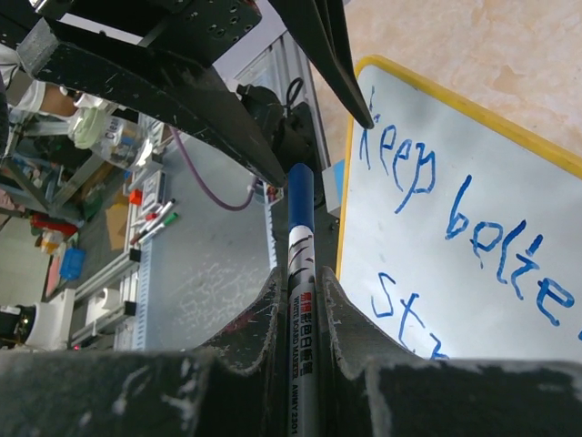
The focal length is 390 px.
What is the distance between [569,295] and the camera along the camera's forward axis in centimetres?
16.7

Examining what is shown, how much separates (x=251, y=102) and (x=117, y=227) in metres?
2.072

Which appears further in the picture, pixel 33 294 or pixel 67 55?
pixel 33 294

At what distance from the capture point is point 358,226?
33.7cm

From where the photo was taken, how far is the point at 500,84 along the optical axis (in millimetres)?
416

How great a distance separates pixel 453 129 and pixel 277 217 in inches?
16.17

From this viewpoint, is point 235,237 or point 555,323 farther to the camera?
point 235,237

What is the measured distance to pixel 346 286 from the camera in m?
0.396

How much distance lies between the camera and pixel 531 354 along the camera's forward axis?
0.197m

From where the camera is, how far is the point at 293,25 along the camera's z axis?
15.3 centimetres

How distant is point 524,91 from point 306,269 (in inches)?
15.00

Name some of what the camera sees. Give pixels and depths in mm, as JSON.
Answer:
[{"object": "white marker", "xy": [303, 273], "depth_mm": 136}]

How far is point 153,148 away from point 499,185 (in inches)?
36.56

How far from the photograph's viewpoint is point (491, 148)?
186mm

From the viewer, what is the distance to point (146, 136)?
40.95 inches

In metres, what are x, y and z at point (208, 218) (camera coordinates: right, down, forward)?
(-0.150, 0.001, 0.737)

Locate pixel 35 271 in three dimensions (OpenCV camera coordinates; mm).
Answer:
(-2496, 522, 3984)

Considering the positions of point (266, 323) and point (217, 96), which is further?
point (217, 96)
